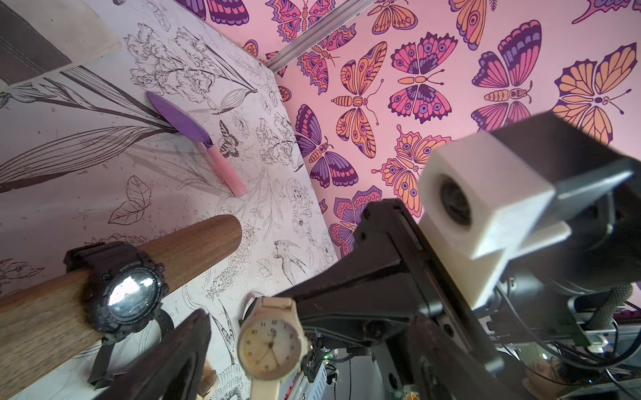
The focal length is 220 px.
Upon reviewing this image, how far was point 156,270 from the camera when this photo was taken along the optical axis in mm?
188

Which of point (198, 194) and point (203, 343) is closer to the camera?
point (203, 343)

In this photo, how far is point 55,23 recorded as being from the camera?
0.26 m

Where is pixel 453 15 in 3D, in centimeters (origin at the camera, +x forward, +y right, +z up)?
(62.0, 39.8, 46.8)

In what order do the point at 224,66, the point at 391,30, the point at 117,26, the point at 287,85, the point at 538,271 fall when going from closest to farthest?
the point at 538,271
the point at 117,26
the point at 224,66
the point at 391,30
the point at 287,85

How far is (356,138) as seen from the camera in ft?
2.51

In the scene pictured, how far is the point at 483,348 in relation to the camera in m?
0.11

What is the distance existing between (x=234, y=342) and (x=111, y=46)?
0.44 meters

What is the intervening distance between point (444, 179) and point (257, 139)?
0.55 m

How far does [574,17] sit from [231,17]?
83.6 cm

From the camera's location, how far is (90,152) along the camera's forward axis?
259mm

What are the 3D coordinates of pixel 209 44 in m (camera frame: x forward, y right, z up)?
(0.529, -0.237, 0.335)

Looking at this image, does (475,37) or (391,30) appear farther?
(391,30)

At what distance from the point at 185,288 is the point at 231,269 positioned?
8.3 centimetres

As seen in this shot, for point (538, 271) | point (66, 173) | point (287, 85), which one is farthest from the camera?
point (287, 85)

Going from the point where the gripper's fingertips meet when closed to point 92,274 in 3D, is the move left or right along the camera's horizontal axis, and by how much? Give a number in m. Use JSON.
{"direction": "left", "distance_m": 0.155}

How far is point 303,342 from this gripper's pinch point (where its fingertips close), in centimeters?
1.4

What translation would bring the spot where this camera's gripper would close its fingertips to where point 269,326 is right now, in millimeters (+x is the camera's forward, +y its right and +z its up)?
(6, -19, -5)

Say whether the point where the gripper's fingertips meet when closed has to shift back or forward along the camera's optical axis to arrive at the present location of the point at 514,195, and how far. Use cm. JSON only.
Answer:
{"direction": "back", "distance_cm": 2.9}

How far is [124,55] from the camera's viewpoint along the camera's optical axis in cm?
33.4

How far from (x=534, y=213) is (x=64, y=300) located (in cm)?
25.1

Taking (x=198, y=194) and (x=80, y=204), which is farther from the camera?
(x=198, y=194)

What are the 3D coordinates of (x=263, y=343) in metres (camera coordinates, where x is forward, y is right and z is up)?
(0.100, -0.021, -0.061)

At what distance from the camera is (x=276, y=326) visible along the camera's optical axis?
10.2cm

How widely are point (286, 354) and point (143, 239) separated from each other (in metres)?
0.27

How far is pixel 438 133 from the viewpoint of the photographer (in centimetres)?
66.6

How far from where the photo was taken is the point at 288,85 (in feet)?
2.77
